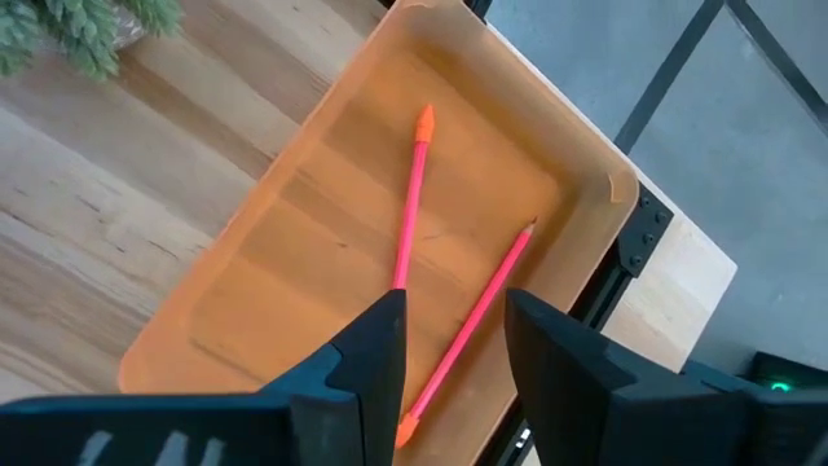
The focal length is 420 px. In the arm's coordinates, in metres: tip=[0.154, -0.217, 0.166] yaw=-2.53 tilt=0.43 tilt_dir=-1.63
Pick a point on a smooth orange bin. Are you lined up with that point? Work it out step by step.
Smooth orange bin: at (294, 269)
Where the gripper would land: (365, 253)
Error right in the picture: about -0.046 m
Error up in the picture: about -0.010 m
Picture right, in the arm's axes = (cos(yaw), sin(yaw)) = (cos(-2.53), sin(-2.53)) = (-0.819, -0.574)
Picture up, in the arm's axes = (-sin(yaw), cos(yaw)) = (0.574, -0.819)
Move = error right * picture right + error up * picture up = -0.046 * (-0.819, -0.574) + (-0.010) * (0.574, -0.819) = (0.032, 0.035) m
Goal = tip + move = (0.154, -0.217) + (0.032, 0.035) = (0.186, -0.182) m
Distance to move = sqrt(0.032^2 + 0.035^2) = 0.047 m
Lined up (within 0.02 m)? 0.047 >= 0.02, so no
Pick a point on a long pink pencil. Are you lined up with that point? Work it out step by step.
Long pink pencil: at (412, 416)
Where the gripper would land: (365, 253)
Error right in the picture: about 0.032 m
Error up in the picture: about -0.116 m
Picture right, in the arm's axes = (cos(yaw), sin(yaw)) = (cos(-2.53), sin(-2.53)) = (-0.819, -0.574)
Picture up, in the arm's axes = (-sin(yaw), cos(yaw)) = (0.574, -0.819)
Move = error right * picture right + error up * picture up = 0.032 * (-0.819, -0.574) + (-0.116) * (0.574, -0.819) = (-0.093, 0.077) m
Goal = tip + move = (0.154, -0.217) + (-0.093, 0.077) = (0.061, -0.140) m
Distance to move = sqrt((-0.093)^2 + 0.077^2) = 0.121 m
Lined up (within 0.02 m)? 0.121 >= 0.02, so no
